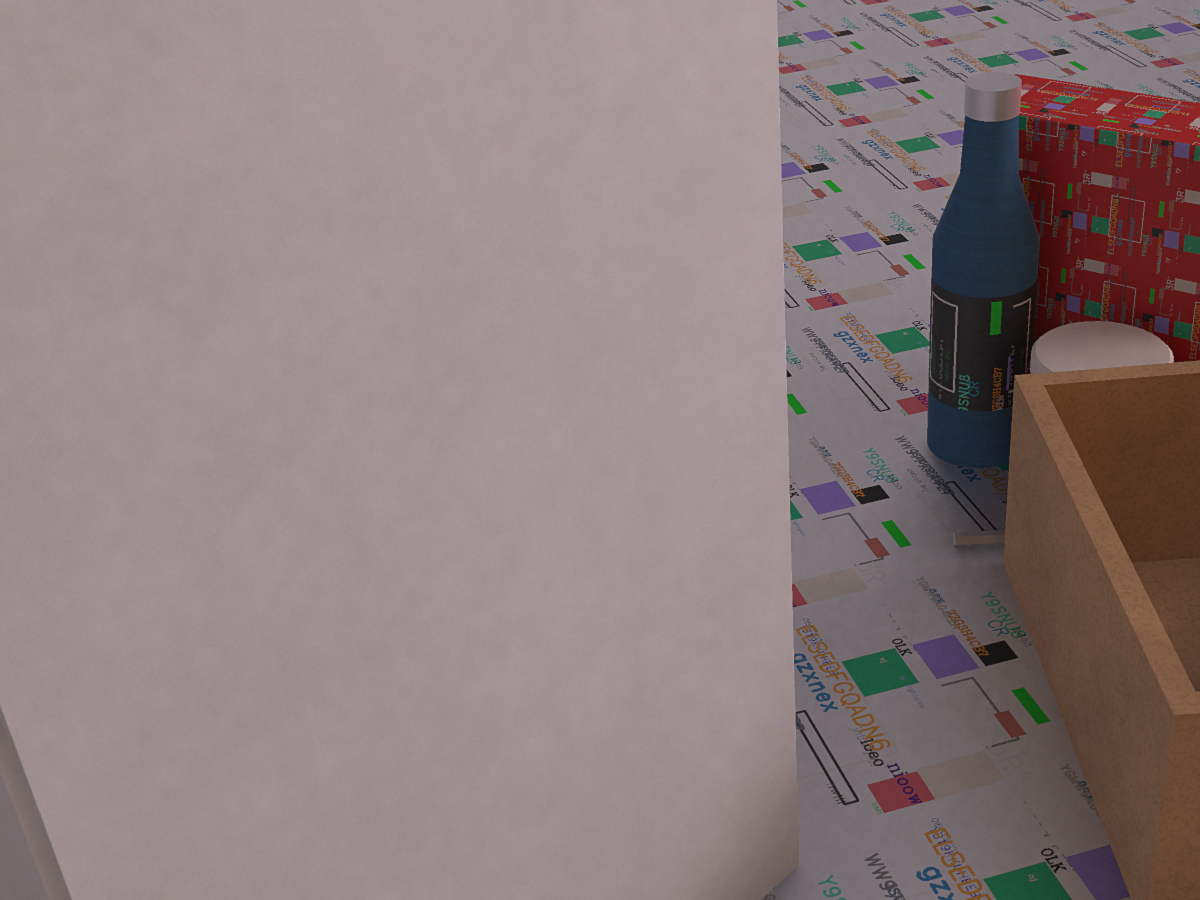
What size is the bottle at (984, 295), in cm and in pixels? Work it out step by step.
Real size ≈ 23.6 cm
Endpoints: (979, 467), (991, 72)
Apparent size = √((991 - 979)² + (467 - 72)²) = 395 px
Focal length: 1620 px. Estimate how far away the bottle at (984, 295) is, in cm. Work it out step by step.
Distance from the camera = focal length · real size / apparent size = 1620 · 23.6 / 395 = 96.8 cm
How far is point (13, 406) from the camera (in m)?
0.370
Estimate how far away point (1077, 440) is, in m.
0.840
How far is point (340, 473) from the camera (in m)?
0.449
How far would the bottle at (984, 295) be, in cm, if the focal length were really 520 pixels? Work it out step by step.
Distance from the camera = focal length · real size / apparent size = 520 · 23.6 / 395 = 31.1 cm
